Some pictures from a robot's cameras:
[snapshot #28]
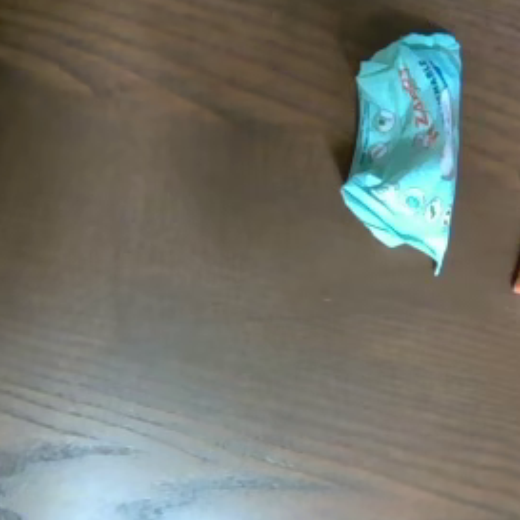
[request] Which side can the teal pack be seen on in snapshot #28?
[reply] right
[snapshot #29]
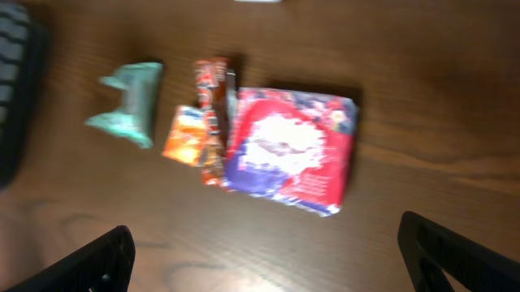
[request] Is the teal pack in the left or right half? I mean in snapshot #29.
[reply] left
